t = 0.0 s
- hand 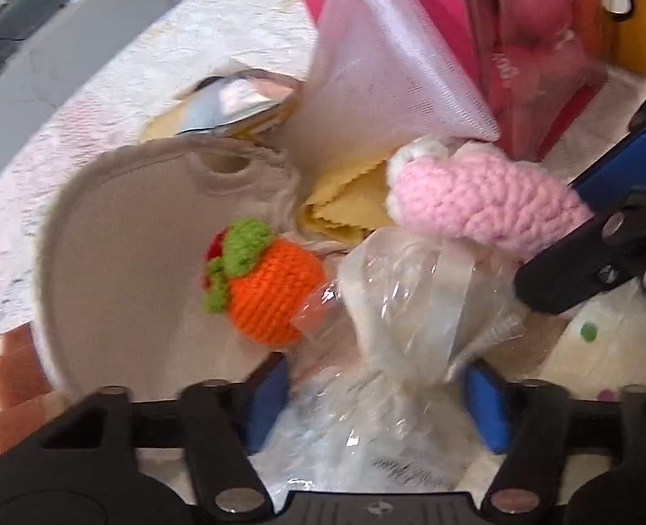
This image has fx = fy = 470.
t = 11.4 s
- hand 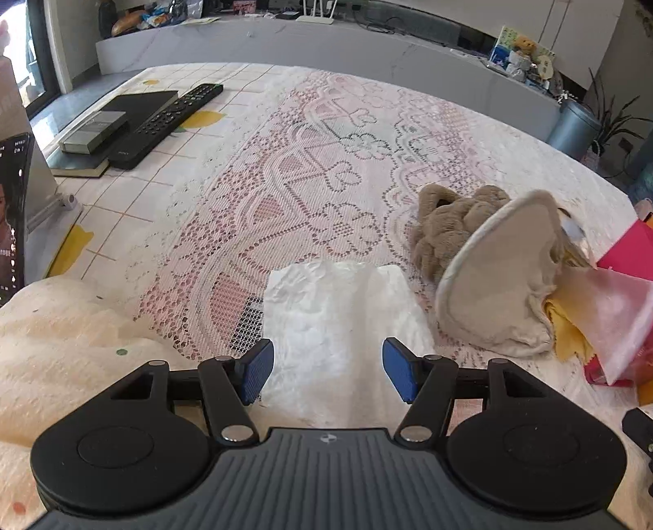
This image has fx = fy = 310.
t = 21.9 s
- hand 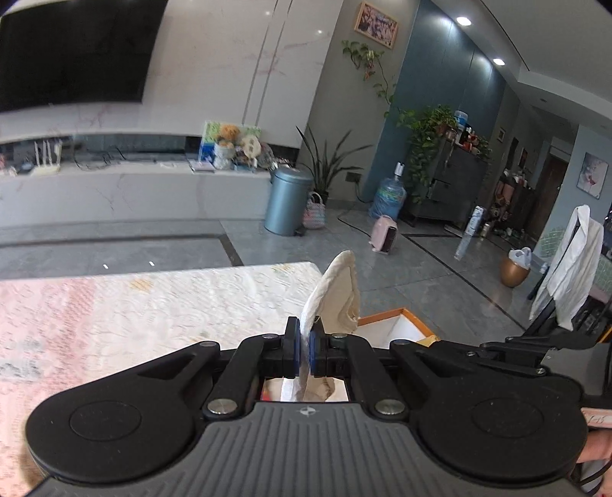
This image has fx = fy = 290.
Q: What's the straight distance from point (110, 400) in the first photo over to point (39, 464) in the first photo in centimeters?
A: 2.5 cm.
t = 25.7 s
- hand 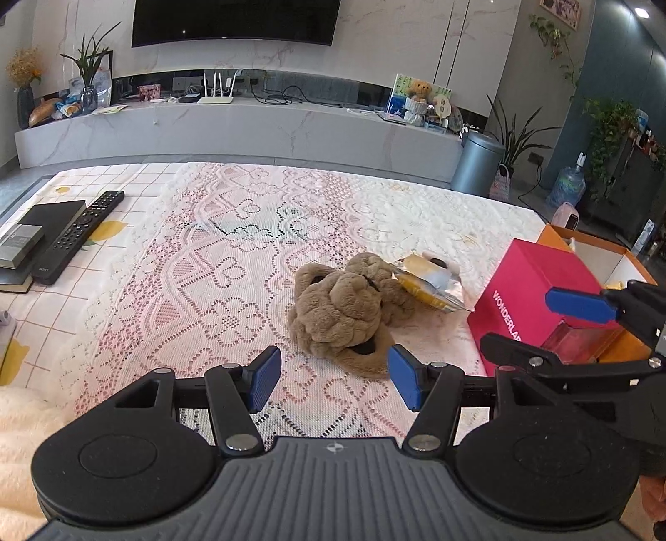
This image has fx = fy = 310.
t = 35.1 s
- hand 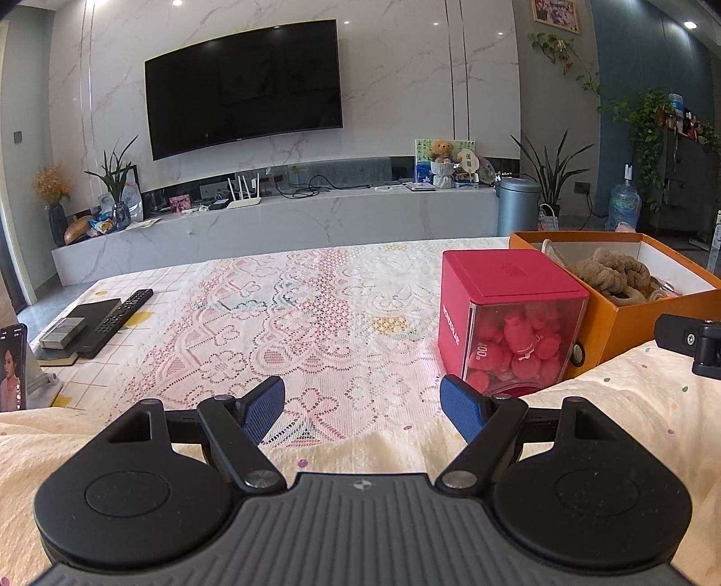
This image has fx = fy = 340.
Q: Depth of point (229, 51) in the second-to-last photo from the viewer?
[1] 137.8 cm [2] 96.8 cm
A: [1] 137.8 cm
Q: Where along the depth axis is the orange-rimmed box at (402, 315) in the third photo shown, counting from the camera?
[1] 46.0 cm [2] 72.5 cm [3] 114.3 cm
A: [1] 46.0 cm
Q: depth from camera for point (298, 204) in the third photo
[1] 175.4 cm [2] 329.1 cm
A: [1] 175.4 cm
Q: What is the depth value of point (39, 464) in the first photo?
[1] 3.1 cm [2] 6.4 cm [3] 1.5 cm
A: [2] 6.4 cm
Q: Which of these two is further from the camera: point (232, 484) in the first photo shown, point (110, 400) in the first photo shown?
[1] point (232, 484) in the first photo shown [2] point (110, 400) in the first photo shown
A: [2] point (110, 400) in the first photo shown
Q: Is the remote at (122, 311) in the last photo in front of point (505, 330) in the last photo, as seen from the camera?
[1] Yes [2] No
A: [2] No
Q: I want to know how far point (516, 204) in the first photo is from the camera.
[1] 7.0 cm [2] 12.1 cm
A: [2] 12.1 cm
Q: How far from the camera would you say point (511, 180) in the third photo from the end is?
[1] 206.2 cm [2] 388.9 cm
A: [2] 388.9 cm
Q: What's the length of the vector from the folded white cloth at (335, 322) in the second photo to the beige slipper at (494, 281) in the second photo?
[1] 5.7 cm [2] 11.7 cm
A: [2] 11.7 cm
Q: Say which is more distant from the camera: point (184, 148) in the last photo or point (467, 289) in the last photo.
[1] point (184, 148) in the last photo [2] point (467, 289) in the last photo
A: [1] point (184, 148) in the last photo
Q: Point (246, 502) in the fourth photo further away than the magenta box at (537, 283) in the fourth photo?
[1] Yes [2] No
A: [2] No
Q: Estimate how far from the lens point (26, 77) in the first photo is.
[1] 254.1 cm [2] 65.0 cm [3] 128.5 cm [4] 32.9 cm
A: [3] 128.5 cm
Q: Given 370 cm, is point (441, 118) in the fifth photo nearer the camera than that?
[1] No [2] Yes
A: [2] Yes
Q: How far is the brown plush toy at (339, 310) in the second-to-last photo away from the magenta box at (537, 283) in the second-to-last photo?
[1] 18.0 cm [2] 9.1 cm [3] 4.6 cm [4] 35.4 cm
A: [1] 18.0 cm
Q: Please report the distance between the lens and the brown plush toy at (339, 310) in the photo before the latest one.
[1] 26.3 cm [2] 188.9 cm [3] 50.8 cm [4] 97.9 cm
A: [1] 26.3 cm
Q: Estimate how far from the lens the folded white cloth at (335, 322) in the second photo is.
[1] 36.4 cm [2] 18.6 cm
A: [2] 18.6 cm
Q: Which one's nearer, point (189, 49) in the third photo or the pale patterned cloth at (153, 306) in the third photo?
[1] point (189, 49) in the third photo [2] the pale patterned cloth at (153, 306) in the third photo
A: [2] the pale patterned cloth at (153, 306) in the third photo
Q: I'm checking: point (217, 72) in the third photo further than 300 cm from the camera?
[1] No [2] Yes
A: [1] No
